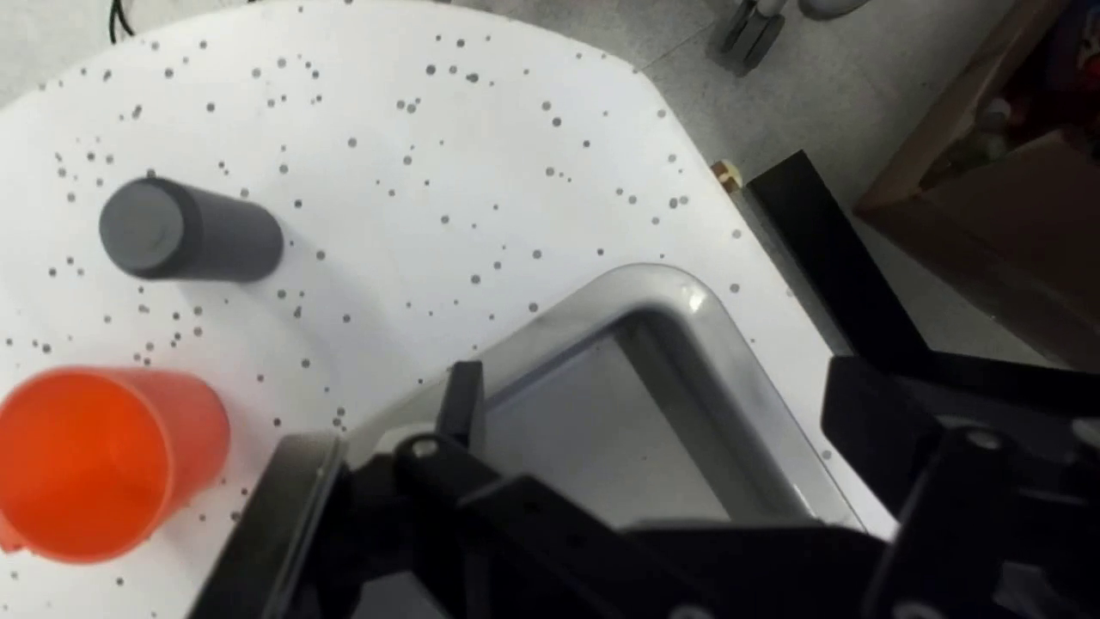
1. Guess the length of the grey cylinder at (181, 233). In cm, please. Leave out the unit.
5.3
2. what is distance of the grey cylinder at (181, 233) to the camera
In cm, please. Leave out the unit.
17.3
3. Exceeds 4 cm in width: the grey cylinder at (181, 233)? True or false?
false
